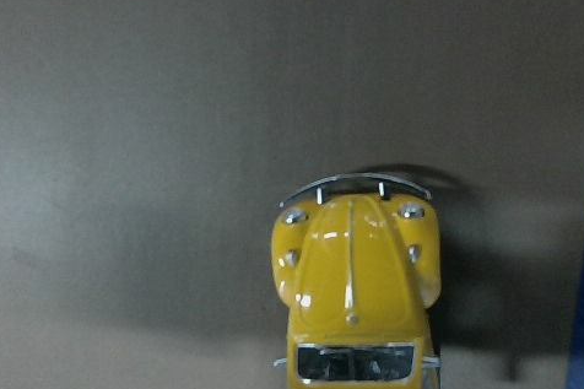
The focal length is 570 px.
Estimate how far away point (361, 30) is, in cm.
17.0
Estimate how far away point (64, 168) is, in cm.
19.1
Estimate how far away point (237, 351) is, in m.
0.193
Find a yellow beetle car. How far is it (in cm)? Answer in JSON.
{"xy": [356, 236], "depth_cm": 15.2}
